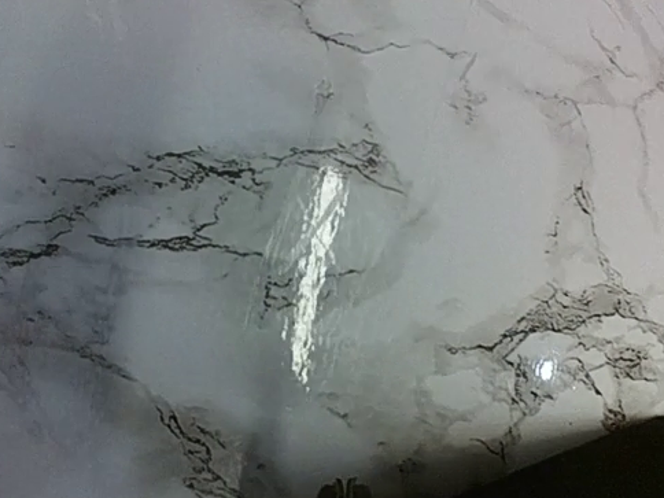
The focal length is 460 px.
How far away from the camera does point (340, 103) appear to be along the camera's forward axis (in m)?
0.133

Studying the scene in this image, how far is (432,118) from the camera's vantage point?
0.142 m

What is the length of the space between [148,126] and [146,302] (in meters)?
0.048

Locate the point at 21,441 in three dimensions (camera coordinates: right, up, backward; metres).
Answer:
(-0.092, -0.056, -0.108)

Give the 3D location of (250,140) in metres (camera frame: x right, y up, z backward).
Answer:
(-0.023, 0.030, -0.126)

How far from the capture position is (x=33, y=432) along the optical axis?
109 millimetres

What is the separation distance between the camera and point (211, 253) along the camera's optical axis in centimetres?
12.4

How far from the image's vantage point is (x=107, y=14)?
0.114 m

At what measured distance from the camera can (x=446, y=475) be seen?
146mm

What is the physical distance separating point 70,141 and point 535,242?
0.153 metres

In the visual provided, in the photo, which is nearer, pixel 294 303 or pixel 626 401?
pixel 294 303

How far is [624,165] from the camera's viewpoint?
168 millimetres

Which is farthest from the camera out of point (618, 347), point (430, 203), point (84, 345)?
point (618, 347)

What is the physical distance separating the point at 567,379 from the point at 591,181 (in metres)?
0.078

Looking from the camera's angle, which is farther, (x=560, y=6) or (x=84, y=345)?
(x=560, y=6)

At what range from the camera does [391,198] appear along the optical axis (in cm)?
13.8

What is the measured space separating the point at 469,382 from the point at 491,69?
109 mm

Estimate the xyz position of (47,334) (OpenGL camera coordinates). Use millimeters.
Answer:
(-79, -23, -111)

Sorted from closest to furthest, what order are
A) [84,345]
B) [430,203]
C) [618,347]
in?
[84,345], [430,203], [618,347]

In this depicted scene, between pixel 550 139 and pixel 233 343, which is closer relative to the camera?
pixel 233 343

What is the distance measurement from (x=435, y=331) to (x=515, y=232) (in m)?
0.045

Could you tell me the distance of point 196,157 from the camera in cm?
12.2

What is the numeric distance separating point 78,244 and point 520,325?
14.4cm
